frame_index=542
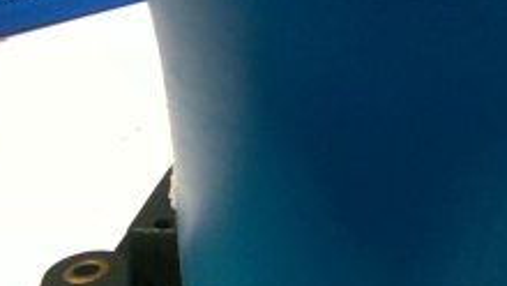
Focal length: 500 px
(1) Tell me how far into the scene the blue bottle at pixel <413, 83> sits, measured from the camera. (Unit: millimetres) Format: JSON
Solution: {"value_mm": 39}
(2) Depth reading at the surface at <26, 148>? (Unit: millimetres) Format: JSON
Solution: {"value_mm": 258}
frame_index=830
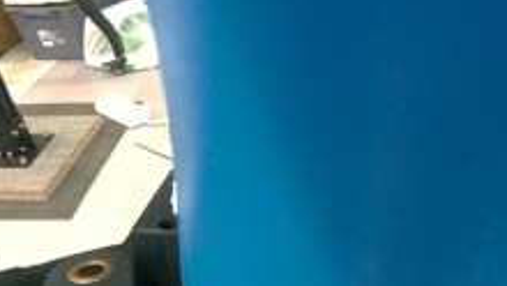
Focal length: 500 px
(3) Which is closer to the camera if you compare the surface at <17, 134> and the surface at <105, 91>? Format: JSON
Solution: {"value": "surface at <17, 134>"}
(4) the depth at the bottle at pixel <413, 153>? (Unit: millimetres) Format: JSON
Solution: {"value_mm": 43}
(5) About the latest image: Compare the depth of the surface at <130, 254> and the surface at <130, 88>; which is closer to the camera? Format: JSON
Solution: {"value": "surface at <130, 254>"}
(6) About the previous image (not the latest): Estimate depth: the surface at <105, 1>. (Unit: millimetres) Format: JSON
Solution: {"value_mm": 425}
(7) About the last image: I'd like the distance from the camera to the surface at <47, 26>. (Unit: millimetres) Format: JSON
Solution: {"value_mm": 2202}
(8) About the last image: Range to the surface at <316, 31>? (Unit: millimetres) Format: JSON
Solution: {"value_mm": 41}
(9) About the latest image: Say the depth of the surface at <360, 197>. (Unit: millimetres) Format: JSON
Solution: {"value_mm": 46}
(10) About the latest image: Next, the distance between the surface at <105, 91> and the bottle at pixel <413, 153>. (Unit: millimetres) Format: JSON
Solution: {"value_mm": 2035}
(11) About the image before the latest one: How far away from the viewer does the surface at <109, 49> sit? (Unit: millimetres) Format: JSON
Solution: {"value_mm": 360}
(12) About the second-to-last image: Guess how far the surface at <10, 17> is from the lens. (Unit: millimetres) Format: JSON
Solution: {"value_mm": 387}
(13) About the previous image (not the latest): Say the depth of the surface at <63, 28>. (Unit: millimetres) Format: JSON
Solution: {"value_mm": 402}
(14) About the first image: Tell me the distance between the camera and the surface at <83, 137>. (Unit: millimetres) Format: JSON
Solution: {"value_mm": 263}
